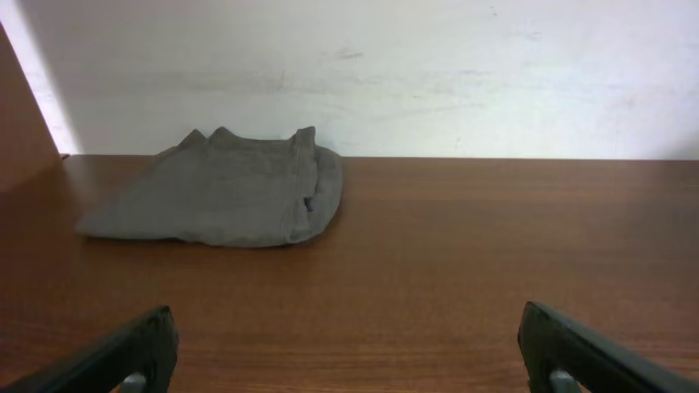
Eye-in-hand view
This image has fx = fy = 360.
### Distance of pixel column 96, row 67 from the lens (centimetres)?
57.5

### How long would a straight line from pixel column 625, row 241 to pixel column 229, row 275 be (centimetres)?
44.9

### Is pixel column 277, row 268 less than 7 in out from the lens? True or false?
False

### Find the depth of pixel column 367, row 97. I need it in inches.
22.9

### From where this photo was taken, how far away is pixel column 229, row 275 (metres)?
0.362

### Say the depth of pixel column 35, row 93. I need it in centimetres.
59.3

